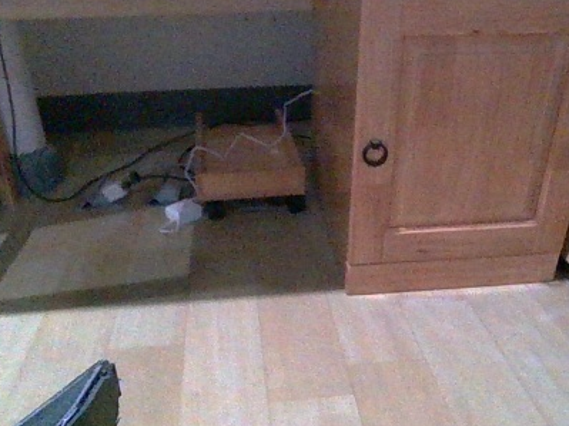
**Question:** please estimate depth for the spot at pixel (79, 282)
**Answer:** Somewhere near 111.6 cm.

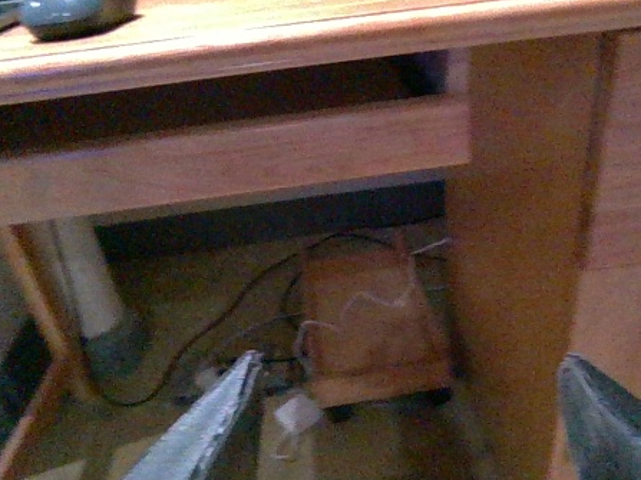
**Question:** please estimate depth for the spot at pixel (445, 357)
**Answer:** Somewhere near 99.7 cm.

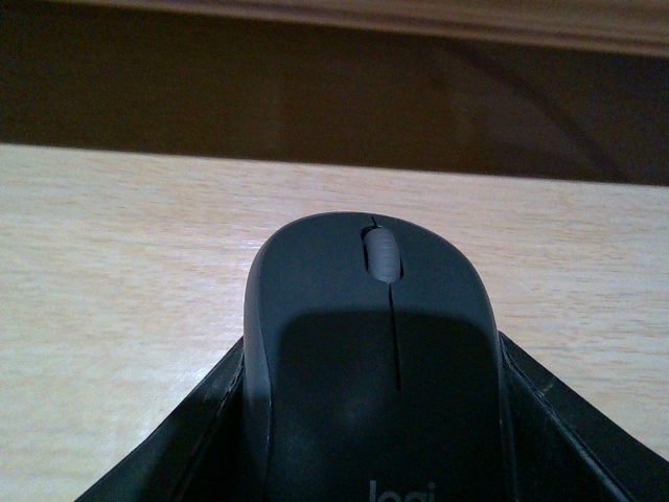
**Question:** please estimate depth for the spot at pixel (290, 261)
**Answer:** Somewhere near 9.5 cm.

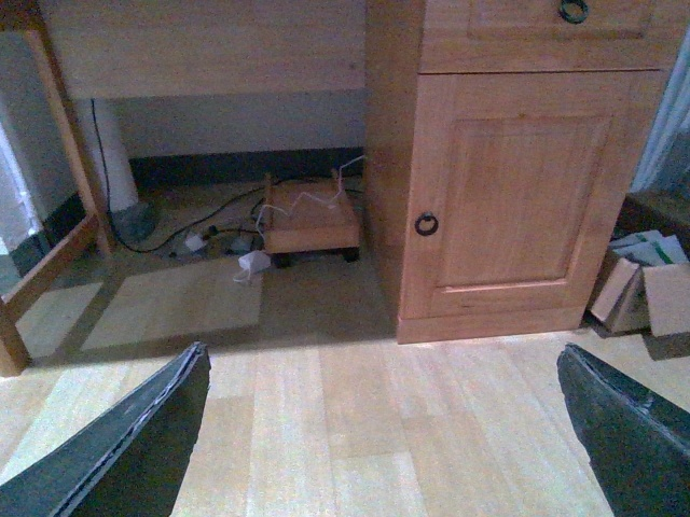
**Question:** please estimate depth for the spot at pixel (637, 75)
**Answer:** Somewhere near 69.1 cm.

